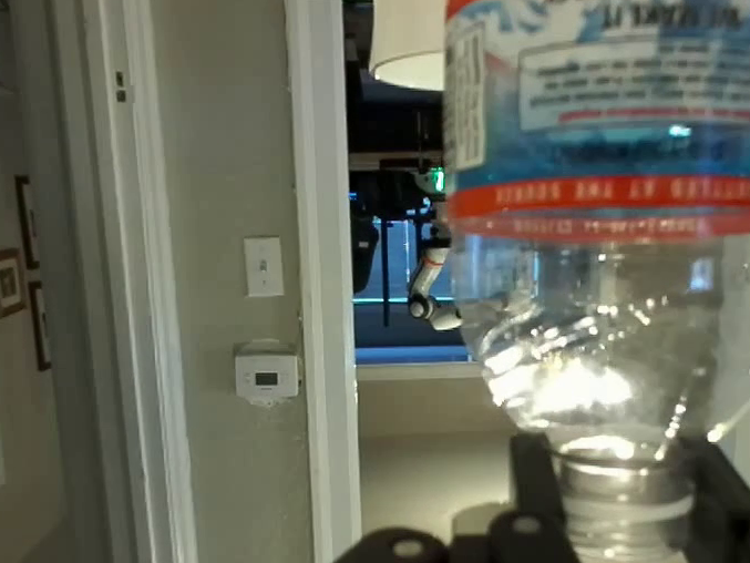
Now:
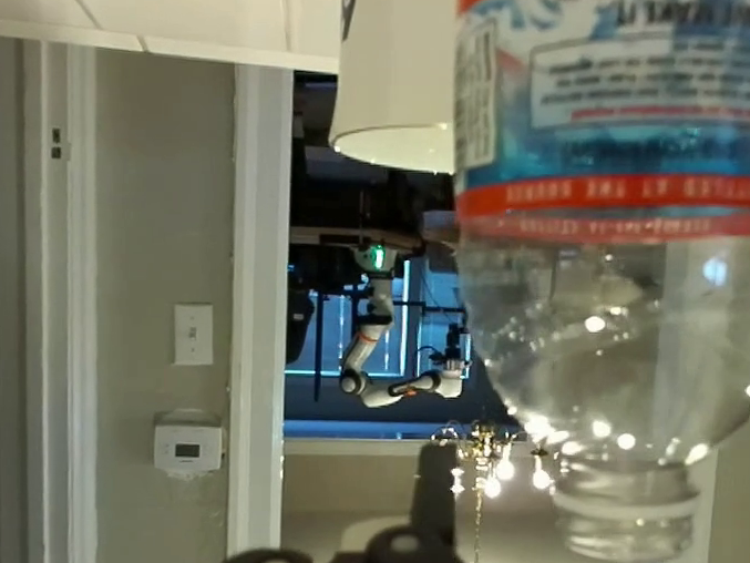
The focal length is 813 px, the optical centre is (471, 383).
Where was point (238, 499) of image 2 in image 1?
[317, 424]
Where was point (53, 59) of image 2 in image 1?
[110, 3]
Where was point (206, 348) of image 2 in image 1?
[277, 280]
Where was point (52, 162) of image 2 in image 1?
[118, 105]
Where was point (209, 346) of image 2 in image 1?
[280, 277]
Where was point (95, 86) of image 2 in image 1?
[152, 27]
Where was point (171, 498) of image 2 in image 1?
[255, 424]
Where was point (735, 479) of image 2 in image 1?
out of view
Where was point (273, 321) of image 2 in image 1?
[338, 252]
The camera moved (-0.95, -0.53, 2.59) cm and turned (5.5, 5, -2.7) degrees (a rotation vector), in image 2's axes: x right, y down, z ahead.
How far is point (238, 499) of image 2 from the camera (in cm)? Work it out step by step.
Match in image 1: (317, 424)
Lens distortion: small
With the camera's turn undone = (317, 424) rotated by (-5.5, -5, 2.7) degrees = (237, 495)
Shift in y = 495 − 499 = -4 px, too small to triangulate
Estimated depth ≈ 149.5 cm
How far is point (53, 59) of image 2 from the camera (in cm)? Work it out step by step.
Match in image 1: (110, 3)
Lens distortion: small
With the camera's turn undone = (110, 3) rotated by (-5.5, -5, 2.7) degrees = (55, 63)
Shift in y = 63 − 59 = 4 px, too small to triangulate
Estimated depth ≈ 124.3 cm
